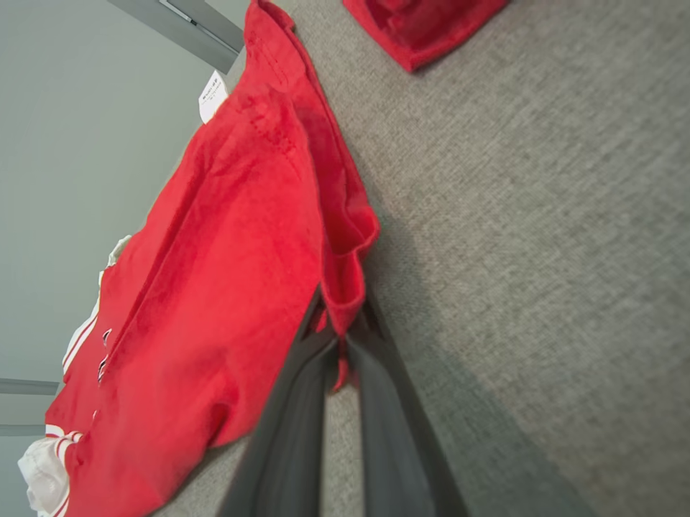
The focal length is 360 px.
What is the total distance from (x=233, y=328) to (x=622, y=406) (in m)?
0.115

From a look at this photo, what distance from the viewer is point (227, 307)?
14.1cm

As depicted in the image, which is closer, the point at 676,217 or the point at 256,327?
the point at 676,217

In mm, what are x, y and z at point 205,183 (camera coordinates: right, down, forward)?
(-68, -37, 170)

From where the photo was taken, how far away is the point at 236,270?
145 millimetres

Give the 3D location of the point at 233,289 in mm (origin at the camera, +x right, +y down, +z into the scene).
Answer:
(-45, 12, 142)

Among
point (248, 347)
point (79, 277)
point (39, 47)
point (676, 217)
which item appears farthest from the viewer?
point (79, 277)

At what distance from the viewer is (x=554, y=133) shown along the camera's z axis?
0.081 metres

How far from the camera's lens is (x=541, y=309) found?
76 mm

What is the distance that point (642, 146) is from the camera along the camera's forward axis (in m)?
0.070

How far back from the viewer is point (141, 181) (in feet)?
1.961

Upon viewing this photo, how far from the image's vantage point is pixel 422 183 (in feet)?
0.334

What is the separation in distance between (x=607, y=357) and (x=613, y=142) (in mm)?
43

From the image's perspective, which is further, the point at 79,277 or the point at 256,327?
the point at 79,277

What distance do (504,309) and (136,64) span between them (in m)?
0.616

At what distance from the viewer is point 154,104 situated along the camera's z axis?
536 mm

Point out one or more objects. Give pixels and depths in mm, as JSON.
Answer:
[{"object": "garment", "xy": [215, 287], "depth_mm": 151}]
